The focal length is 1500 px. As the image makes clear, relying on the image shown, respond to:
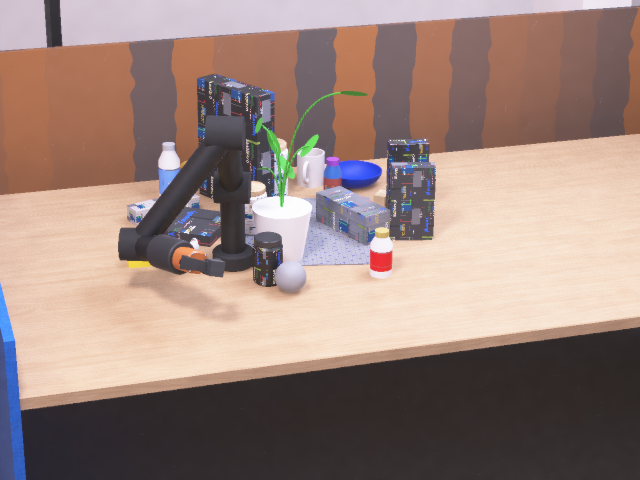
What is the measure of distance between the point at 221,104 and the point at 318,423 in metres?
0.900

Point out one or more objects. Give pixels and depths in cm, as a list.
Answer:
- mug [310,169]: 367.4 cm
- ball [290,276]: 309.7 cm

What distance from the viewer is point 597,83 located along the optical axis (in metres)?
4.147

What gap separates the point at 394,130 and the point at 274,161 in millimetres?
572

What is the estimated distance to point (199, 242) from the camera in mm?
3355

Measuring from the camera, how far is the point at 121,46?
12.178 ft

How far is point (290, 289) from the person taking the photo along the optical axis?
122.39 inches

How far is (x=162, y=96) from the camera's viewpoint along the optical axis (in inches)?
149.32

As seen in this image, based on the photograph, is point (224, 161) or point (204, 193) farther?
point (204, 193)

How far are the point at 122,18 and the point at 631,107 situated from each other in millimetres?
2541

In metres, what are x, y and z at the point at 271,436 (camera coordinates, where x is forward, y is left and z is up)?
(3.800, 0.123, -0.498)

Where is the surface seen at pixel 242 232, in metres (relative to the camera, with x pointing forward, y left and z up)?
(3.216, 0.166, 0.016)

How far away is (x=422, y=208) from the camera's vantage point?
11.051 feet

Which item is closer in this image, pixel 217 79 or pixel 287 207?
pixel 287 207

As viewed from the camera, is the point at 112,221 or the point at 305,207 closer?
the point at 305,207

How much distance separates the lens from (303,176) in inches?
143.46

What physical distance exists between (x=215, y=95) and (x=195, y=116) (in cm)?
35.4

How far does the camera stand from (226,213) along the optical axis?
318.9 cm
